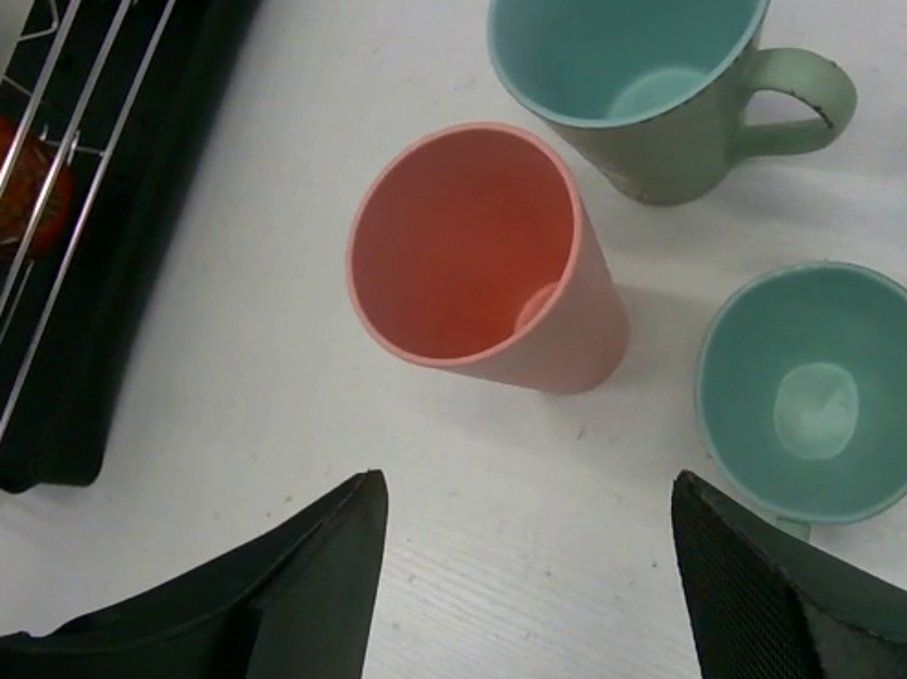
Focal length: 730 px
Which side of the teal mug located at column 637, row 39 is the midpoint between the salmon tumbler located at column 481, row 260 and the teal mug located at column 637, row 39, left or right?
left

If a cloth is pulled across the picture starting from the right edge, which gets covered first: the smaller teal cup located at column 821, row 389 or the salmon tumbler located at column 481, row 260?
the smaller teal cup

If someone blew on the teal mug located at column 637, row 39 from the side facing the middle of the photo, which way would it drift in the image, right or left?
right

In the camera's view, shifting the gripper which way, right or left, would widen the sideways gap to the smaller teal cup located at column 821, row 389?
left

